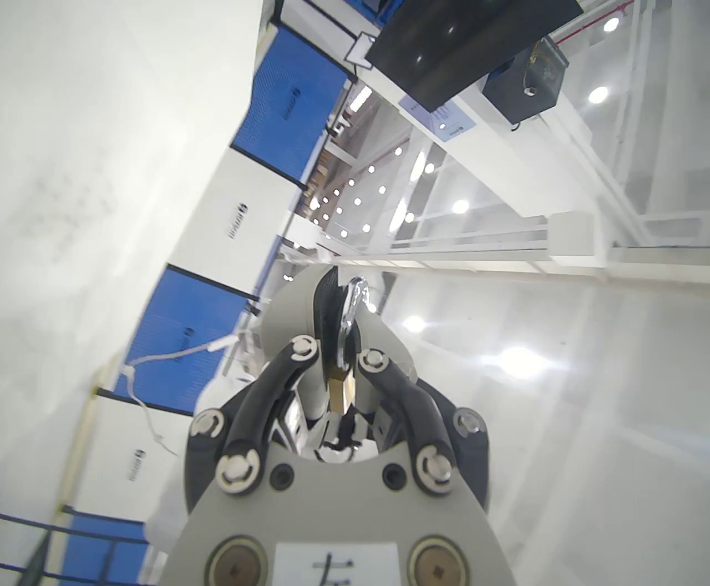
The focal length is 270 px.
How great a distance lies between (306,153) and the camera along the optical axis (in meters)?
2.878

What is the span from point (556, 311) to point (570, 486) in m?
2.282

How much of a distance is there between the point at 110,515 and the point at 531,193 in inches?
258.60

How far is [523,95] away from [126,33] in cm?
331.2

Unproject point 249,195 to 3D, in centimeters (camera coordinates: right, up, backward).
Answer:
(-111.3, 103.2, -274.2)

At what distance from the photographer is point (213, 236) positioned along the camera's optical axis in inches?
104.96

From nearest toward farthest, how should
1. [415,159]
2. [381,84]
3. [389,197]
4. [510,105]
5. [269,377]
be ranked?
[269,377], [510,105], [381,84], [415,159], [389,197]

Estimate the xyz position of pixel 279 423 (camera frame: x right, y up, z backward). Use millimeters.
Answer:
(-22, -38, -77)

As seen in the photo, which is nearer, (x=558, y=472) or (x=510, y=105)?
(x=510, y=105)

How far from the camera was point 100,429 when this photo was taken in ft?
8.656

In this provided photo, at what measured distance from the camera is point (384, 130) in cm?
701.4

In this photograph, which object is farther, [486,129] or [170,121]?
[486,129]

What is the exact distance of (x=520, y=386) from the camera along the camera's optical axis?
13.025 feet

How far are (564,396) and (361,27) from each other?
193.15 inches

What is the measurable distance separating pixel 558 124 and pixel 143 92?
3.920 m

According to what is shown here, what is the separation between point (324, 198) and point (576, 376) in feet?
23.586

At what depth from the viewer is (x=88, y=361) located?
33.8 centimetres

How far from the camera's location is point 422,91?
2.269 meters

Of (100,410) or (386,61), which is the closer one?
(386,61)

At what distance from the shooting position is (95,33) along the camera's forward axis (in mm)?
111

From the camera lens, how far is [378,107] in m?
6.989

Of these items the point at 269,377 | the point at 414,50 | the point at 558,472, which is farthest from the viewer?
the point at 558,472

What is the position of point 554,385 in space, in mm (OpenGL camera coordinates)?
(2765, -1281, -3643)
